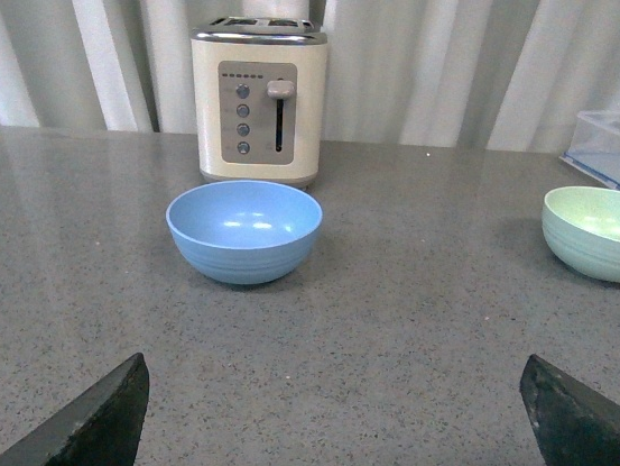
What is the depth gap between the gripper fingertips and the blue bowl near (242,230), along the approach direction only? (Unit: metres) Reply in plain English.

The forward distance from the fingertips along the gripper's pointing direction to the blue bowl near (242,230) is 0.329 m.

Where does the blue bowl near (242,230) sit laterally compared with the fingertips? (Unit: metres) Reply in plain English.

The TCP must translate sideways to align with the blue bowl near (242,230), by 0.054 m to the left.

